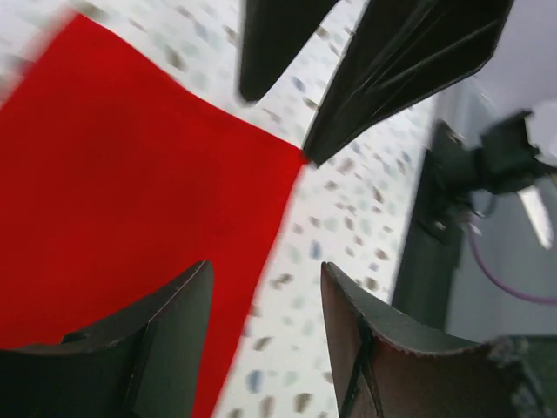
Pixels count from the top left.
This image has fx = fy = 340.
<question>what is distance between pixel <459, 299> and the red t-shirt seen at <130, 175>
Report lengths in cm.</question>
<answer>around 46.1 cm</answer>
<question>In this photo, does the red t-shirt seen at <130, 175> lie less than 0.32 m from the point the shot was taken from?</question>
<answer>yes</answer>
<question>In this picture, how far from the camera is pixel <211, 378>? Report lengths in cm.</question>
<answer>around 25.9 cm</answer>
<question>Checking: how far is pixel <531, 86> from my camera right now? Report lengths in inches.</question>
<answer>around 25.4 in</answer>
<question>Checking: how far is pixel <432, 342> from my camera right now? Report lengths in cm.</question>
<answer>around 6.3 cm</answer>
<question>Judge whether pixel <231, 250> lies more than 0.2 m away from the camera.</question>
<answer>yes</answer>
